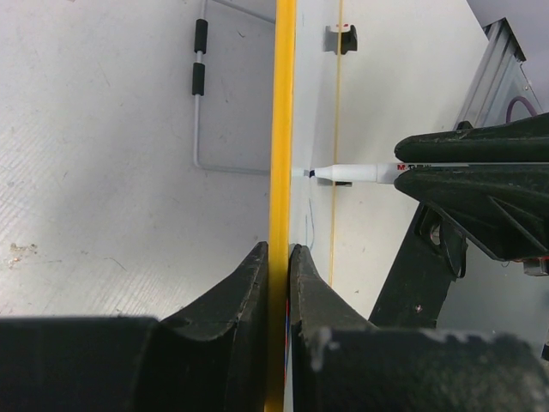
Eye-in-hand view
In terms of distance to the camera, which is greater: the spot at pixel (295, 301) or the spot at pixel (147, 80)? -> The spot at pixel (147, 80).
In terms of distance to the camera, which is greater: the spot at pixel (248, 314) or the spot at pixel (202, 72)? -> The spot at pixel (202, 72).
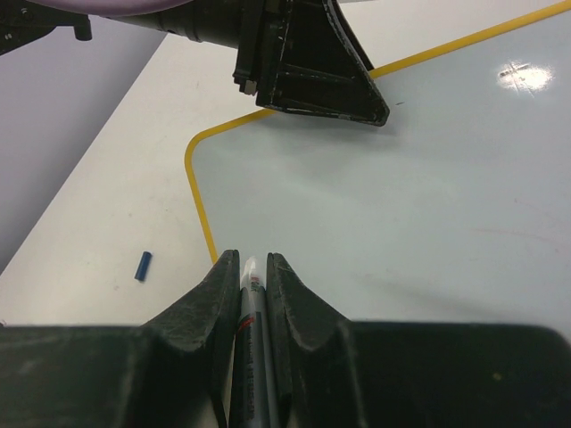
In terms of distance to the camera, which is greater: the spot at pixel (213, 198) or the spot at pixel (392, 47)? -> The spot at pixel (392, 47).
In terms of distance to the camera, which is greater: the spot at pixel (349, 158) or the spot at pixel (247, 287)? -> The spot at pixel (349, 158).
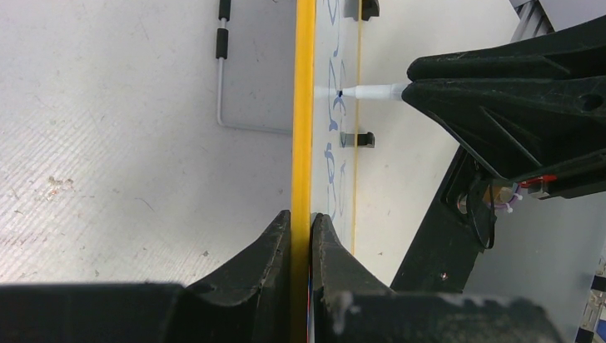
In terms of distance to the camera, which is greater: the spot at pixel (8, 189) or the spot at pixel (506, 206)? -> The spot at pixel (506, 206).
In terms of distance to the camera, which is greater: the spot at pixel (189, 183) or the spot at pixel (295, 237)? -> The spot at pixel (189, 183).
